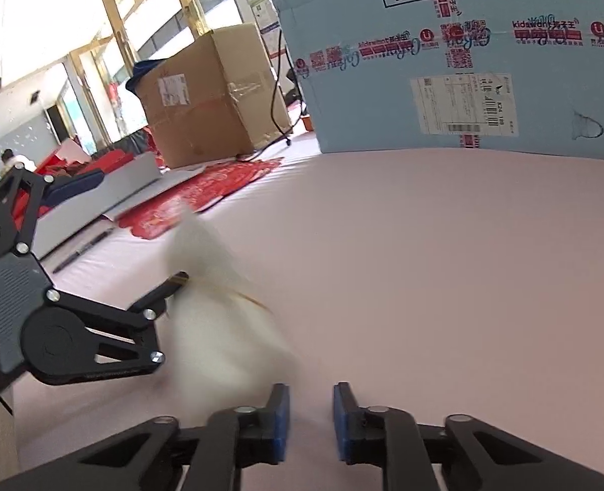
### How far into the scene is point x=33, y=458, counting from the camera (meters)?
Estimated at 0.177m.

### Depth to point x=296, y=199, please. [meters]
The depth is 0.431m.

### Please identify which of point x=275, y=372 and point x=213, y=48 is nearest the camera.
Point x=275, y=372 is closer to the camera.

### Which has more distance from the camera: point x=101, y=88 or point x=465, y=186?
Point x=101, y=88 sits farther back.

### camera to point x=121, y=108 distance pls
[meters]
Point x=121, y=108 sits about 4.052m away.

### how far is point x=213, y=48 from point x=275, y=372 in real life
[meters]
It's about 0.709m.

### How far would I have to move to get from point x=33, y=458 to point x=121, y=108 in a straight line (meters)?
Estimated: 4.754m.

